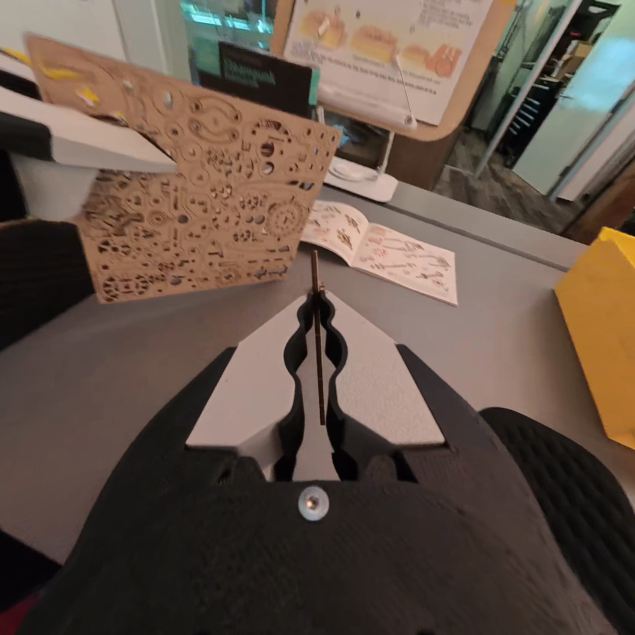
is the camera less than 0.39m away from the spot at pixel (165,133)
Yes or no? yes
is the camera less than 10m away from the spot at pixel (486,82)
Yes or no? yes
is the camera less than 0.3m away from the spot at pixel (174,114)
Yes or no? yes
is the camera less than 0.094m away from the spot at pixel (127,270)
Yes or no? no
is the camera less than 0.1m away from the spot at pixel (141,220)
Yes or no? no
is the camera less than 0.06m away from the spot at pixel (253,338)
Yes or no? no
